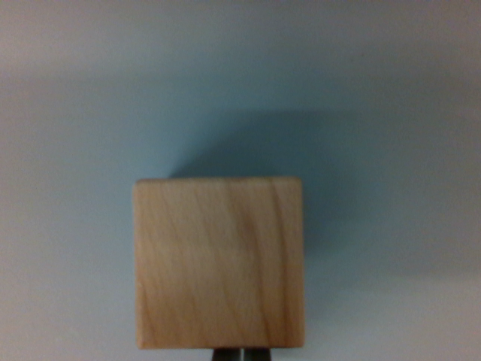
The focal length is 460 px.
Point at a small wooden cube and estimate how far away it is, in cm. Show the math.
Location: (219, 253)
Endpoints: (135, 264), (303, 261)
Apparent span = sqrt((303 - 135)**2 + (264 - 261)**2) = 168 px
Real span ~ 4.3 cm
Distance = focal length * real span / apparent span = 460 * 4.3 / 168 = 11.8 cm
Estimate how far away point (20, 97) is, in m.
0.159
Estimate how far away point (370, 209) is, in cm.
16.2
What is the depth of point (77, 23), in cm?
15.8
